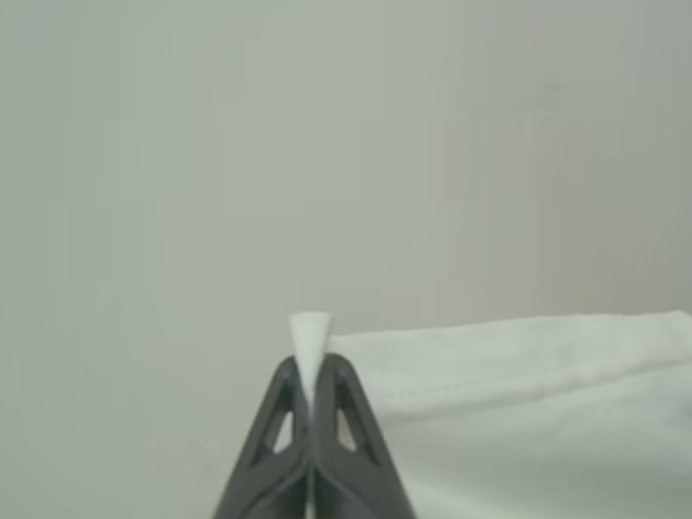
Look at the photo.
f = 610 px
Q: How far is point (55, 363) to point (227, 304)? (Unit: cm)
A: 14.6
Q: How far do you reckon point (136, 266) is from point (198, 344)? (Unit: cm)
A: 7.2
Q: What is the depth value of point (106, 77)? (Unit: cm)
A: 43.7
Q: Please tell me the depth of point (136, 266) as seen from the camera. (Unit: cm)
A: 42.8
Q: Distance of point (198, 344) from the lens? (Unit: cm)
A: 43.2
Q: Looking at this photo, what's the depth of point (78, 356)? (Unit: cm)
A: 44.7
